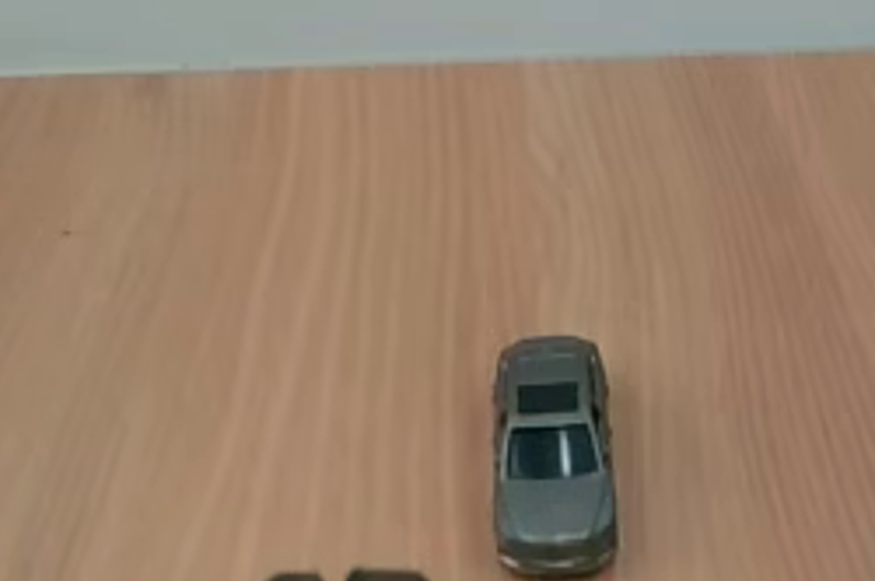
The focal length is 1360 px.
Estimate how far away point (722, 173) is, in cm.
41.9
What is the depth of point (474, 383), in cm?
34.1
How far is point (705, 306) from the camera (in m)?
0.364
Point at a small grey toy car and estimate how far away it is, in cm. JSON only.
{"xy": [551, 393], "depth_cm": 30.1}
